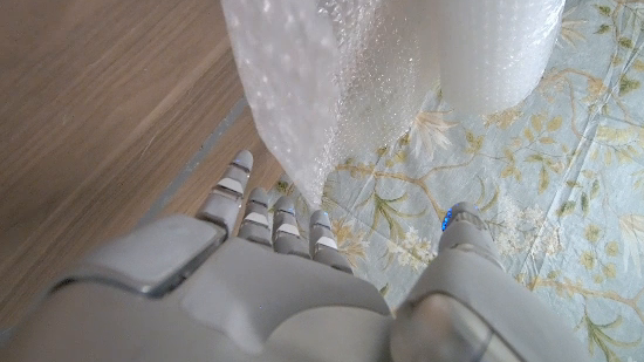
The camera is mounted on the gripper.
<question>The spot at pixel (627,0) is how far from the camera (millimeters)? A rough figure will do. Say it as you would aloud.</question>
<answer>five hundred ninety-six millimetres</answer>
<question>The spot at pixel (381,190) is how far from the camera (millimeters)? A rough figure will do. Say it as you would aloud.</question>
<answer>five hundred fifty-eight millimetres</answer>
<question>The spot at pixel (413,209) is how far from the camera (millimeters)? A rough figure will do. Say it as you would aloud.</question>
<answer>five hundred thirty-eight millimetres</answer>
